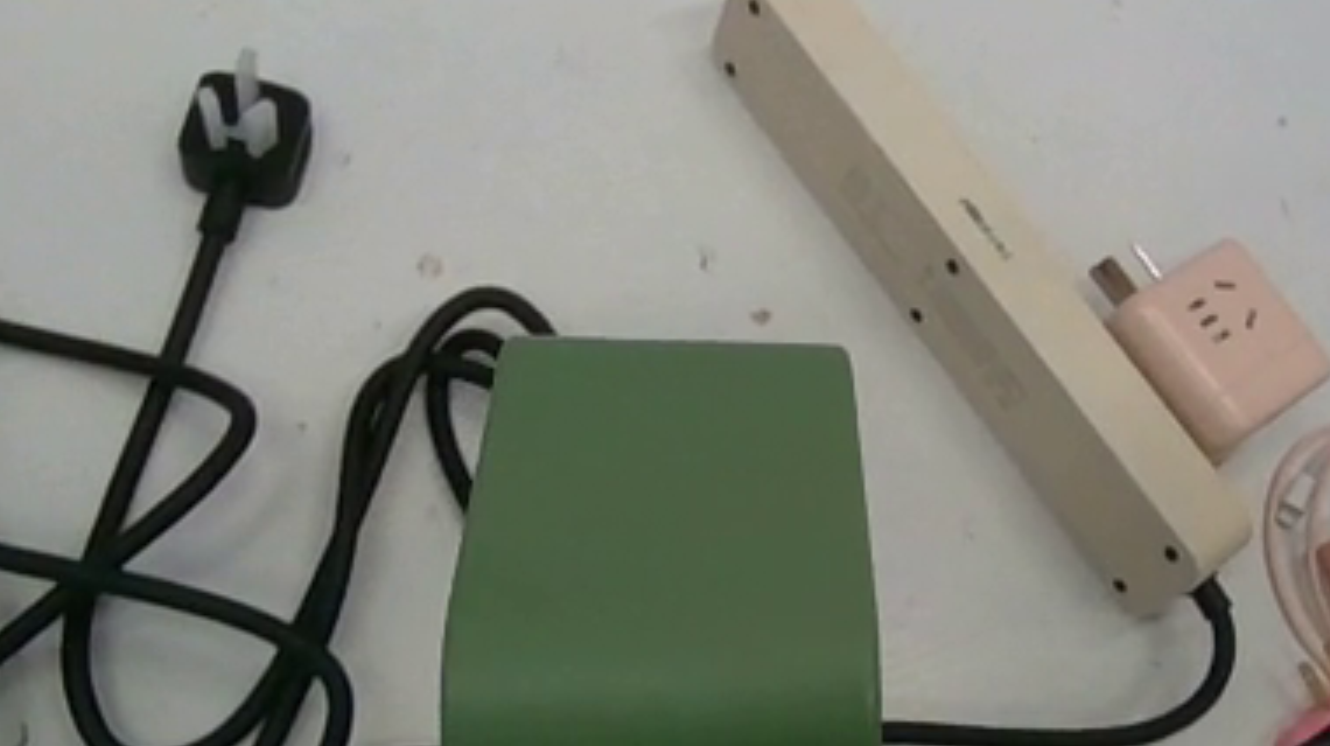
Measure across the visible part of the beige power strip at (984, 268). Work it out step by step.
True span: about 5.0 cm
Endpoints: (914, 323), (1033, 232)
Apparent span = sqrt((1033 - 914)^2 + (323 - 232)^2) = 150 px
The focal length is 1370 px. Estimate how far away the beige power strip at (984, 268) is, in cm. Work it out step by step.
Distance = focal length * true span / apparent span = 1370 * 5.0 / 150 = 45.7 cm
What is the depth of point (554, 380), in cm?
11.5
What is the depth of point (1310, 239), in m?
0.533
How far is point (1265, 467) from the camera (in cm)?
49.1
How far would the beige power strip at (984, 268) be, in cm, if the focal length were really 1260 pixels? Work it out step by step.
Distance = focal length * true span / apparent span = 1260 * 5.0 / 150 = 42.0 cm
